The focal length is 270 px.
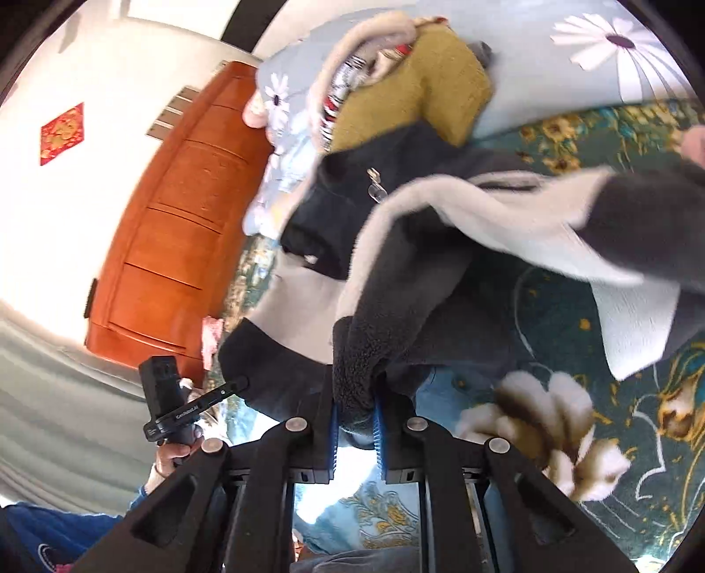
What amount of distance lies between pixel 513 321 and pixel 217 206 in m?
1.213

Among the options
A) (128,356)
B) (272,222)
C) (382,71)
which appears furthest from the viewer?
(128,356)

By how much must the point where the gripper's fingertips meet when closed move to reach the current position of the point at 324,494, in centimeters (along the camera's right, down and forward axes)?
(-3.8, 22.1, 16.7)

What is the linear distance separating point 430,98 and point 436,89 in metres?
0.017

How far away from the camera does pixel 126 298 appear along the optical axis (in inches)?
32.63

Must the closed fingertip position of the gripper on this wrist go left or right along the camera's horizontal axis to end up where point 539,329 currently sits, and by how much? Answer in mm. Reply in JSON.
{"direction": "right", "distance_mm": 148}

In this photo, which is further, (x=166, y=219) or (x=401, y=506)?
(x=166, y=219)

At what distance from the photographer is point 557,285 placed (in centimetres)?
17.1

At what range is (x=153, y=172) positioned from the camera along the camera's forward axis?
87.0 centimetres

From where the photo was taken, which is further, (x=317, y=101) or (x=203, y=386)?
(x=203, y=386)

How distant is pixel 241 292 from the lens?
35.91 inches

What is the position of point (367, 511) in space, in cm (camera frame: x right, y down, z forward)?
(1.8, 23.4, 23.7)

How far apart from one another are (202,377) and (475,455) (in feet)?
3.991

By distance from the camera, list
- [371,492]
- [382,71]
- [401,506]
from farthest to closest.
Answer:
[382,71] > [371,492] > [401,506]

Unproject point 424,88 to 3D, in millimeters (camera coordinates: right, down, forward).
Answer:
(94, -274, 255)

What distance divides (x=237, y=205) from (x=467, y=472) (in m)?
1.287

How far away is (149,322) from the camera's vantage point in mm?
889

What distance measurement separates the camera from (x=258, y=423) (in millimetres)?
501

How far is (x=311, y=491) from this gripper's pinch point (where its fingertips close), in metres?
0.304

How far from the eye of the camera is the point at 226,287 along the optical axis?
3.583 ft

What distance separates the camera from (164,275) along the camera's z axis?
92.6 centimetres

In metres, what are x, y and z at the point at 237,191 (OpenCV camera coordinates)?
(-0.529, -0.516, 1.102)

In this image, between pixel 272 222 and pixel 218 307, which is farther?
pixel 218 307

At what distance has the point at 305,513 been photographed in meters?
0.308

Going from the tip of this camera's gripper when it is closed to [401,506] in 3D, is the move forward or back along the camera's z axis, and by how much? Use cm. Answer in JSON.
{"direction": "forward", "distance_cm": 8.3}

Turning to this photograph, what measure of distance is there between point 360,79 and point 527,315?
0.378m

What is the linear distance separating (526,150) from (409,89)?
16.8 centimetres
